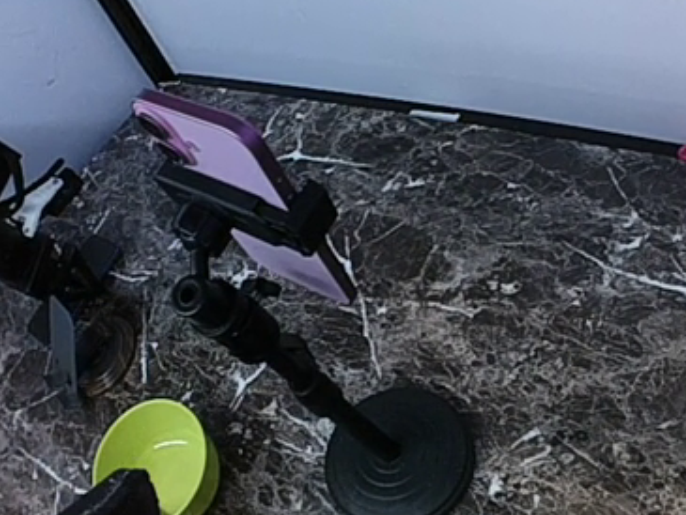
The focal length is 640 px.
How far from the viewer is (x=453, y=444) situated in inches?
17.23

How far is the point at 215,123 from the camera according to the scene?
0.230m

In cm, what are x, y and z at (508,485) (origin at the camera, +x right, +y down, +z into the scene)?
(11.0, 16.0, 41.8)

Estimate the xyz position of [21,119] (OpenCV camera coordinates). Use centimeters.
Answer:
(-46.6, -18.4, 83.5)

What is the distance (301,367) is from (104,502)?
25.8 cm

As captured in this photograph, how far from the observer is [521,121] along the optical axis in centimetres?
63.5

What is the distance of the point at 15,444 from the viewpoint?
0.617 metres

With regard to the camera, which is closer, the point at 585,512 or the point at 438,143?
the point at 585,512

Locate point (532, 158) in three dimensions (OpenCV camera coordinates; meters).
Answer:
(0.177, -0.091, 0.579)

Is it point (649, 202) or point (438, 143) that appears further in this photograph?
point (438, 143)

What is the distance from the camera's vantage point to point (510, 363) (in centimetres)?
47.2

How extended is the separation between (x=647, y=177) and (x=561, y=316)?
15.6 centimetres

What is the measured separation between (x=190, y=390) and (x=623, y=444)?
14.62 inches

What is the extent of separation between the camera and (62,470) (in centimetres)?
57.5

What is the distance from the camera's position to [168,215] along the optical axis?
0.742 m

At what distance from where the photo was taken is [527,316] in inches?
19.29

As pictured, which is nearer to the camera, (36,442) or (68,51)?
(36,442)

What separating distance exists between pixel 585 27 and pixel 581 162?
4.91 inches

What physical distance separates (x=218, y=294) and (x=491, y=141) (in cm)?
40.9

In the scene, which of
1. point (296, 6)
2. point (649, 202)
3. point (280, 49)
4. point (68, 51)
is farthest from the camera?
point (68, 51)

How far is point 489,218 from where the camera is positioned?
0.559 metres

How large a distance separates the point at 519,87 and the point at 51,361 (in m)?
0.582

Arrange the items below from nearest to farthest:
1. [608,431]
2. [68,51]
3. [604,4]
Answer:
[608,431]
[604,4]
[68,51]
